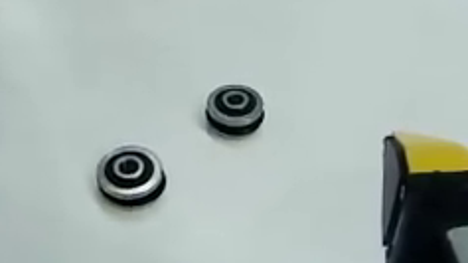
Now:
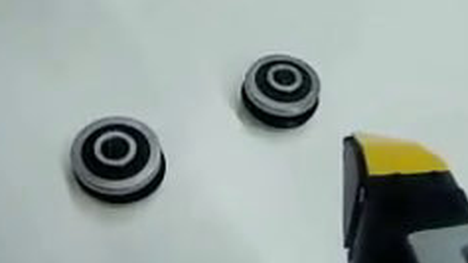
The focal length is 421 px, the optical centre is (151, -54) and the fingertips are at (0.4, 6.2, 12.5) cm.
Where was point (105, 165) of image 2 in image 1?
[123, 178]
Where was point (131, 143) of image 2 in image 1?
[139, 162]
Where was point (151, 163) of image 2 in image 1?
[155, 173]
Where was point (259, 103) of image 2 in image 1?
[220, 120]
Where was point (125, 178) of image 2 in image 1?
[138, 186]
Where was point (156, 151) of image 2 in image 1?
[158, 165]
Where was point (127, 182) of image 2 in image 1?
[140, 189]
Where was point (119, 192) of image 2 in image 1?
[135, 196]
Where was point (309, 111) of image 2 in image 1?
[257, 120]
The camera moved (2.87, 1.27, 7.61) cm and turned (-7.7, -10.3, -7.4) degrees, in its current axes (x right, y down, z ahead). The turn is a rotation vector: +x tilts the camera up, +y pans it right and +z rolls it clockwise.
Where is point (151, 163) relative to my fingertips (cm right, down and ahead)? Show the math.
In image 1: (155, 173)
Lens distortion: too large to triangulate
Depth by eye ≈ 16.6 cm
Right of the camera ≈ 0.0 cm
Down from the camera ≈ 9.4 cm
From the fingertips = (right, down, depth) - fingertips = (0.0, 9.4, 16.6) - (0.4, 6.2, 12.5) = (-0.4, 3.2, 4.1) cm
If I closed now, would that point be between the fingertips? no
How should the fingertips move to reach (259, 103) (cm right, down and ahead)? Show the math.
In image 1: (220, 120)
Lens distortion: too large to triangulate
Depth by eye ≈ 19.7 cm
Right of the camera ≈ 5.5 cm
Down from the camera ≈ 7.9 cm
From the fingertips = (right, down, depth) - fingertips = (5.5, 7.9, 19.7) - (0.4, 6.2, 12.5) = (5.1, 1.7, 7.2) cm
If I closed now, would that point be between the fingertips? no
